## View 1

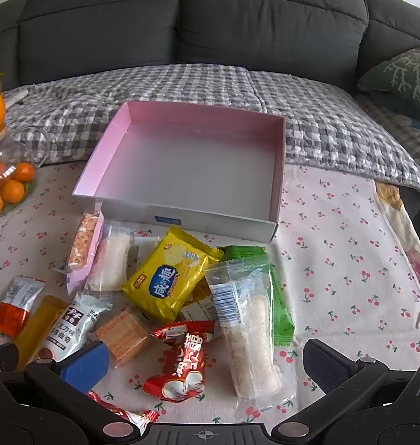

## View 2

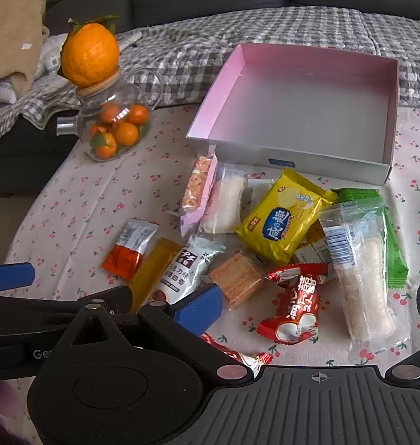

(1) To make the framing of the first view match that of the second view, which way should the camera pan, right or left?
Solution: Left.
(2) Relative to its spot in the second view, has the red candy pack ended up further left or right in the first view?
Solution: Left.
